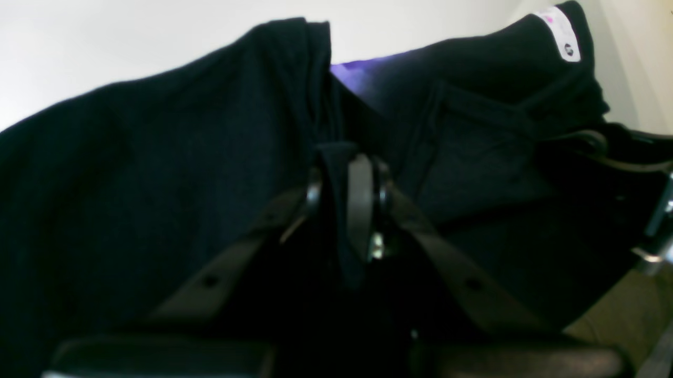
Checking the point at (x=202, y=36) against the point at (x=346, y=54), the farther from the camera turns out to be the point at (x=346, y=54).
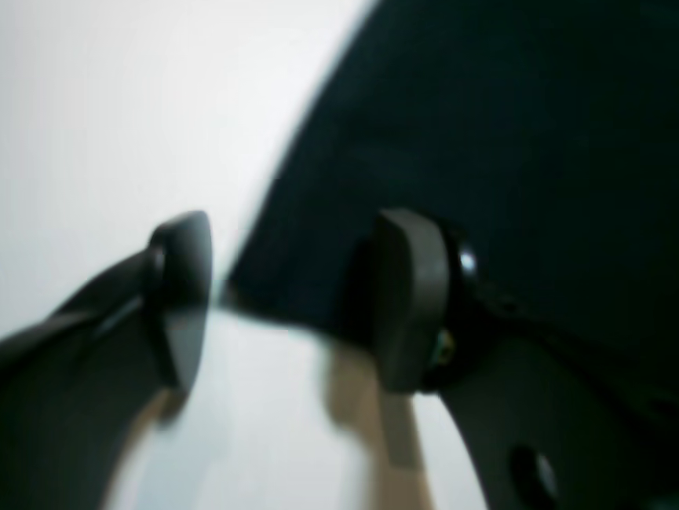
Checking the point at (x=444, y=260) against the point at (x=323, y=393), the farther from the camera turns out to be the point at (x=323, y=393).
